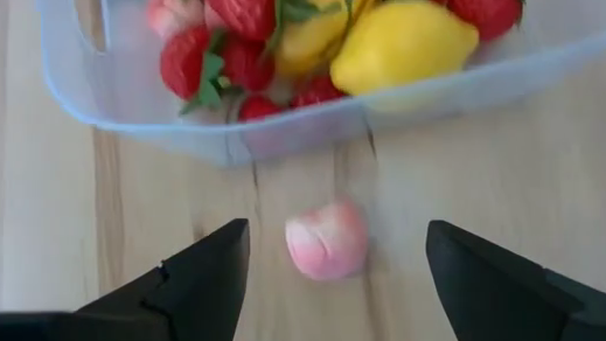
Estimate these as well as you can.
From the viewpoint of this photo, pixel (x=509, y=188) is 170 millimeters away.
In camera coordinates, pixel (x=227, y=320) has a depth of 84 millimeters.
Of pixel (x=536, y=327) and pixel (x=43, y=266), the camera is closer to pixel (x=536, y=327).
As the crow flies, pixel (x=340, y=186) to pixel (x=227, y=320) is 98 millimeters.
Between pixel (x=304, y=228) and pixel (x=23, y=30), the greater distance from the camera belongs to pixel (x=23, y=30).
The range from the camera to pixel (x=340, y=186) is 173 millimeters.
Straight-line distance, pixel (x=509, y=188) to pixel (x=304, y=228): 95 millimeters.
